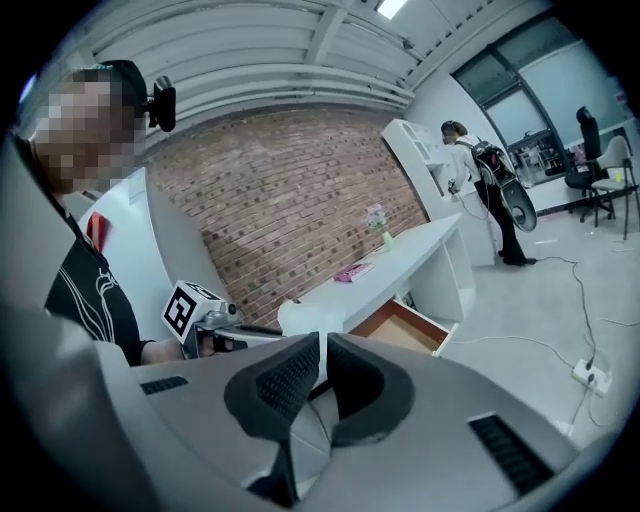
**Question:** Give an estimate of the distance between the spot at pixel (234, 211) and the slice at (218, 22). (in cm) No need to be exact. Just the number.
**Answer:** Slice not visible.

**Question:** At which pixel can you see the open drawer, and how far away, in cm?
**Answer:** (400, 327), 64 cm

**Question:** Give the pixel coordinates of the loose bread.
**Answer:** Not found.

